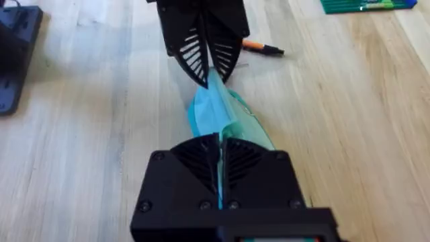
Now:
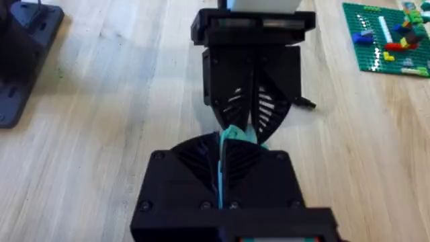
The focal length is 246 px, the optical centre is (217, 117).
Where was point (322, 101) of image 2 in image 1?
[290, 47]
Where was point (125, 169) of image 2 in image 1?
[116, 132]
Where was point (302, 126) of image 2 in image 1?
[274, 72]
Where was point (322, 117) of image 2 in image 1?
[292, 62]
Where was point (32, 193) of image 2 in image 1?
[38, 163]
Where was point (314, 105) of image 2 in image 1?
[282, 52]
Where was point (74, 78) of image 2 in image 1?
[60, 65]
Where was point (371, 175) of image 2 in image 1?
[344, 105]
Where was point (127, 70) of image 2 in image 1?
[106, 50]
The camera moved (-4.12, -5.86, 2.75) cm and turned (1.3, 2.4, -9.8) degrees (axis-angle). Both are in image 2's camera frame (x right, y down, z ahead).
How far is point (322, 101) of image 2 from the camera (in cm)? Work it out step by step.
Match in image 1: (290, 47)
Lens distortion: small
Without the rotation = (290, 47) rotated by (-1.3, -2.4, 9.8) degrees = (289, 66)
Parallax in y = 66 - 101 = -35 px
Pixels from centre = 66 - 117 = -51 px
Depth = (focal length * move down - pixels from centre * move ahead) / parallax = (246 * (-5.86) - (-51) * 2.75) / (-35) = (-1441.56 - (-140.25)) / (-35) = -1301.31 / (-35) = 37.2 cm
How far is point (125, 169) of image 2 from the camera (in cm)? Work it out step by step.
Match in image 1: (116, 132)
Lens distortion: small
Without the rotation = (116, 132) rotated by (-1.3, -2.4, 9.8) degrees = (102, 119)
Parallax in y = 119 - 169 = -50 px
Pixels from centre = 119 - 117 = 2 px
Depth = (focal length * move down - pixels from centre * move ahead) / parallax = (246 * (-5.86) - 2 * 2.75) / (-50) = (-1441.56 - 5.5) / (-50) = -1447.06 / (-50) = 28.9 cm
